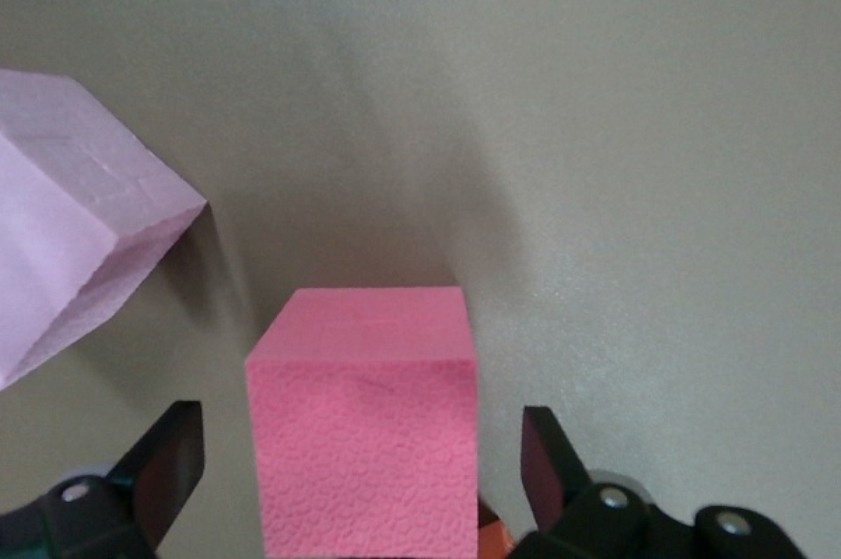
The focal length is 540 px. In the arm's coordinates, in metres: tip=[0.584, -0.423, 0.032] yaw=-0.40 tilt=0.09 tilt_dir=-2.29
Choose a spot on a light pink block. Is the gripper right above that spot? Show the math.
Light pink block: pixel (65, 210)
Spot straight below the gripper: (363, 434)
Gap right in the image ≈ -0.070 m
Gap up in the image ≈ 0.073 m
Image right, in the arm's axes = (cos(yaw), sin(yaw)) = (cos(-0.40), sin(-0.40)) = (0.921, -0.389)
Image up, in the arm's axes = (-sin(yaw), cos(yaw)) = (0.389, 0.921)
Move = gap right × image right + gap up × image up = -0.070 × (0.921, -0.389) + 0.073 × (0.389, 0.921) = (-0.036, 0.094) m
Target = tip + move = (0.584, -0.423) + (-0.036, 0.094) = (0.548, -0.329) m
Distance to move = √((-0.036)² + 0.094²) = 0.101 m
Lined up (within 0.02 m)? 0.101 ≥ 0.02, so no
